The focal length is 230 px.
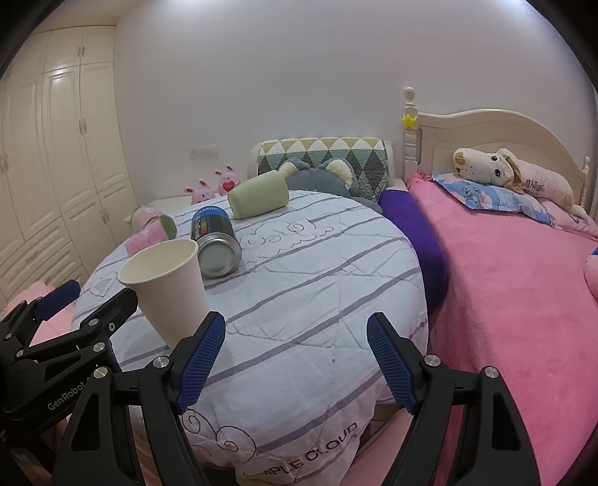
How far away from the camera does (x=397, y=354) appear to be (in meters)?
0.077

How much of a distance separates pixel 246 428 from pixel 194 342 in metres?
0.092

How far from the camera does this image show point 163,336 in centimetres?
16.5

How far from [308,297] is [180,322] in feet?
0.412

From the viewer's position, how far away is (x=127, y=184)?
163.2 cm

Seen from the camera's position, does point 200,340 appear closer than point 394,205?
Yes

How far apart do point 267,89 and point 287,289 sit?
4.186 ft

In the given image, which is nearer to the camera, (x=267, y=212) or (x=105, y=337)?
(x=105, y=337)

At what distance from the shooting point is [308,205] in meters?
0.451

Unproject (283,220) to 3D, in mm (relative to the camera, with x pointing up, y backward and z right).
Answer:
(62, -401, -20)

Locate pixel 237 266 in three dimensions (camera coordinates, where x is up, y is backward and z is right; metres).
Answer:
(-0.014, -0.286, -0.072)

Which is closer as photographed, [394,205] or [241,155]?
[394,205]

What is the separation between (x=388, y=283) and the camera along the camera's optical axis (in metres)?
0.236

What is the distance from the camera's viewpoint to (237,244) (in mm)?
271

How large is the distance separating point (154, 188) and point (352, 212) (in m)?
1.860

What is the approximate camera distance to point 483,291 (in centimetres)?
38.6

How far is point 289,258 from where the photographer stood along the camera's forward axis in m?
0.296

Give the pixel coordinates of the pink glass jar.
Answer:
(144, 239)
